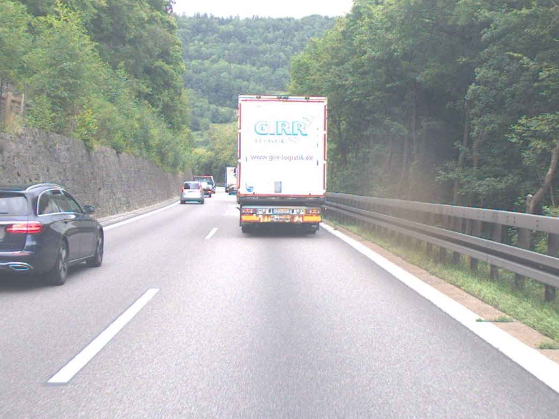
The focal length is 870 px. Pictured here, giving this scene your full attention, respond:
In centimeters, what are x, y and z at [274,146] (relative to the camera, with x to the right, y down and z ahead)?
(-15, -170, 2417)

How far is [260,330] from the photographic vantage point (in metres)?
9.54

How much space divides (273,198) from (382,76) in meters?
23.2

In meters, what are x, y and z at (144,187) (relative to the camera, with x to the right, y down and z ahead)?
(-8.47, -1.35, 54.86)

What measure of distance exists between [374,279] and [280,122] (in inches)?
410

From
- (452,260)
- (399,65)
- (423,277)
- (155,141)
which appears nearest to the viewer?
(423,277)

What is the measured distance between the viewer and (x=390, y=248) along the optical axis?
2112cm

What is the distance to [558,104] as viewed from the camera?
79.2ft

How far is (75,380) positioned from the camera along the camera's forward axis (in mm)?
7028

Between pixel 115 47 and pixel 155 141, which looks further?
pixel 115 47

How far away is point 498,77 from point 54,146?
15.0 meters

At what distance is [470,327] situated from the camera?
31.2 feet

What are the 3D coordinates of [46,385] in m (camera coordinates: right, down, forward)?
(-1.82, 1.31, 6.87)

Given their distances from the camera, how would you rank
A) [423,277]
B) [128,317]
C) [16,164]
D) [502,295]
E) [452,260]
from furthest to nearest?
[16,164] > [452,260] > [423,277] > [502,295] > [128,317]

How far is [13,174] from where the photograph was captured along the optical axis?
2401 cm

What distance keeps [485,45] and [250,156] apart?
31.0ft

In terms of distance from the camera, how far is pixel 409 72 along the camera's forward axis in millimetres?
39815

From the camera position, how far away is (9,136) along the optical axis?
2508 centimetres

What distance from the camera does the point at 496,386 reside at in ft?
22.3

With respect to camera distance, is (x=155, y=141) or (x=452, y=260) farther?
(x=155, y=141)

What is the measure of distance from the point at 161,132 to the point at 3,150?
1707 inches

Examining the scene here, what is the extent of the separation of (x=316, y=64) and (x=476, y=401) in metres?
56.2

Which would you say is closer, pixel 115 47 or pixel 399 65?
pixel 399 65
